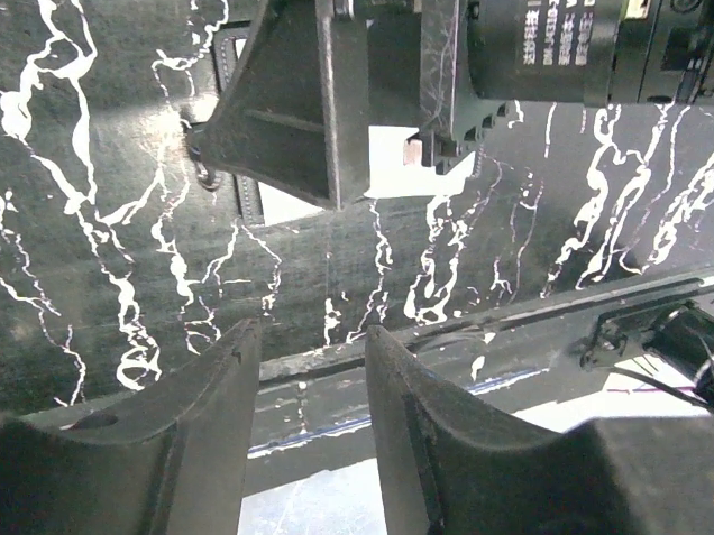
> Could you estimate how far the black motor housing at column 569, row 33 is from the camera? Use cm. Just the number.
13.1
> What is the distance between the camera and the spot at pixel column 66, row 287? Use cm. Just the number.
25.8
> Work out how far the spot at pixel column 143, row 291 is from the camera's viewpoint. Use cm. Just the number.
27.8
> What depth would a depth sensor at the camera report for the spot at pixel column 116, row 340? Use cm. Just the number.
28.8
> Which has the lower depth value, the spot at pixel column 573, row 97 or the spot at pixel column 110, row 35?
spot at pixel column 573, row 97
